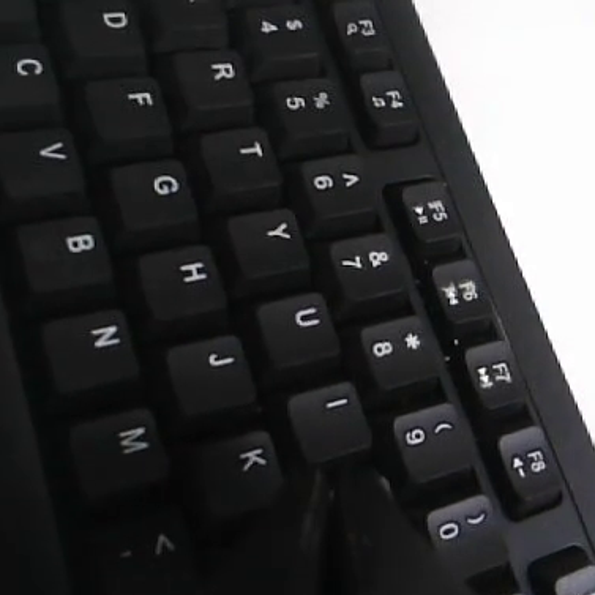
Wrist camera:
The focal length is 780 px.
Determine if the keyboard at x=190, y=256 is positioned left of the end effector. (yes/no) Yes
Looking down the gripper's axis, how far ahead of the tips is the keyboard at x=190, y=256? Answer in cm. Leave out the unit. 4.6
